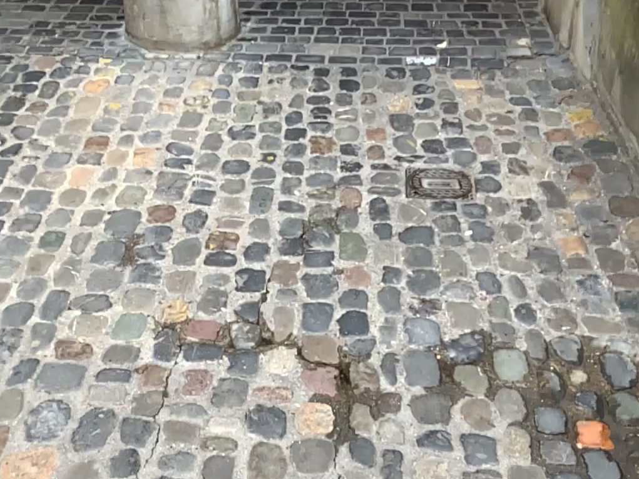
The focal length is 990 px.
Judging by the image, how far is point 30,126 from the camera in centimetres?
335

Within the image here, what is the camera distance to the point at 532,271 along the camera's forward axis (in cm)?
270

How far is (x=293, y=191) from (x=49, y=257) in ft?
2.51

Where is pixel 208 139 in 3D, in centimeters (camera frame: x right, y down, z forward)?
(-37, -33, 328)

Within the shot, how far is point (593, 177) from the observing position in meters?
3.09

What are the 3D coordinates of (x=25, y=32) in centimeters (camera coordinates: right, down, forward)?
(-121, -86, 407)

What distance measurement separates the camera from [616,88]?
317 cm

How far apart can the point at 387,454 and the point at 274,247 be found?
831 mm

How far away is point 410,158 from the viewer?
10.5 feet

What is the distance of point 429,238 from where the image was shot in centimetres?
282

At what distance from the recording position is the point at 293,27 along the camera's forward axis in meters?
4.10

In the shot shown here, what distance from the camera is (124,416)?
2155mm

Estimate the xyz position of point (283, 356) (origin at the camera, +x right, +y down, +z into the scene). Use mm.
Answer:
(-86, 278, 2368)

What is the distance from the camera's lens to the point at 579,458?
6.93 ft
